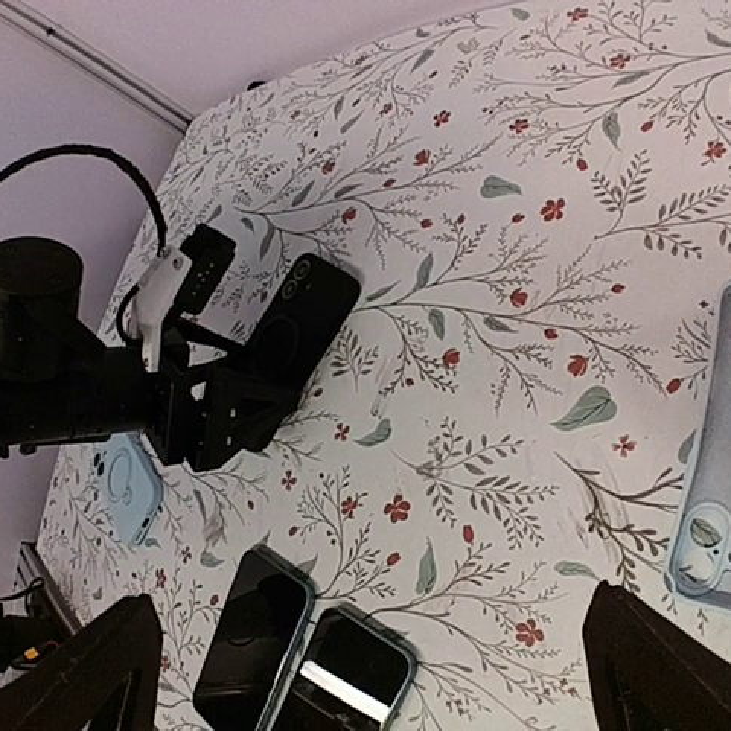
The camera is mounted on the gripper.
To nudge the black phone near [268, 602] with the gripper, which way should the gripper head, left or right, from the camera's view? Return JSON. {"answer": "left"}
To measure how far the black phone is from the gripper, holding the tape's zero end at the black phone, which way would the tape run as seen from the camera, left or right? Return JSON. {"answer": "right"}
